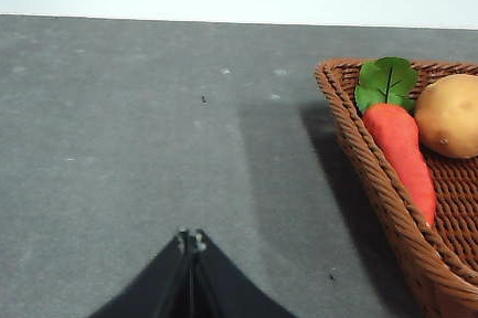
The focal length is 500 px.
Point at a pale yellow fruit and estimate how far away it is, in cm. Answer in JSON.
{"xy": [461, 110], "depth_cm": 38.1}
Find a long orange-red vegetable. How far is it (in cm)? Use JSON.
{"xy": [393, 128], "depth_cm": 38.2}
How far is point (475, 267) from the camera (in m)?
0.305
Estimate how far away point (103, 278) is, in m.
0.298
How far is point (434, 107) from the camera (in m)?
0.393
